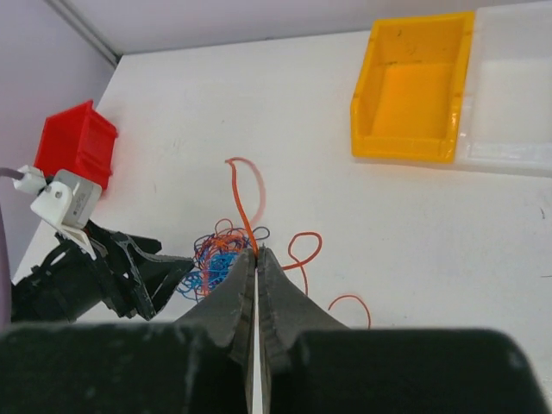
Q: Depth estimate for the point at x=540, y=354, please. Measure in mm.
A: I'd estimate 362 mm.
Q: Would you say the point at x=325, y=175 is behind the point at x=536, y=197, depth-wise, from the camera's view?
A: Yes.
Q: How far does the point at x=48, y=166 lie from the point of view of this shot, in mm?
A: That's 669 mm.
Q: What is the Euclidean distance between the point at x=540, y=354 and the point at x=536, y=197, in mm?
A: 165 mm or so.
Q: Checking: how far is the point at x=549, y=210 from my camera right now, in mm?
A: 410 mm from the camera.
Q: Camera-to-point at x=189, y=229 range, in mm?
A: About 570 mm from the camera.
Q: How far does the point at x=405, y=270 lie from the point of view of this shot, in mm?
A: Somewhere near 437 mm.
